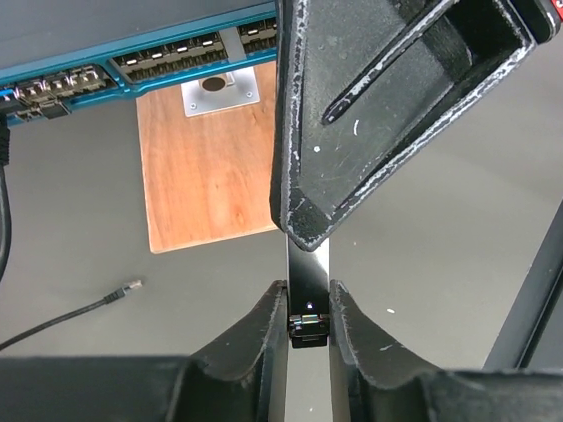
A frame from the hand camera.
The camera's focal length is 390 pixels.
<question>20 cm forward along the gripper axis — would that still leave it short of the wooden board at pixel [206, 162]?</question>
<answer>yes</answer>
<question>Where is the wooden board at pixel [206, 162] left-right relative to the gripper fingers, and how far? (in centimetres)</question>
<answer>left 13.1 cm</answer>
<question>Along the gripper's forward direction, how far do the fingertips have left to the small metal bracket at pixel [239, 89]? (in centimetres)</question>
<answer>approx. 40.3 cm</answer>
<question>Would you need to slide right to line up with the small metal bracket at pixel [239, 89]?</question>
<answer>no</answer>
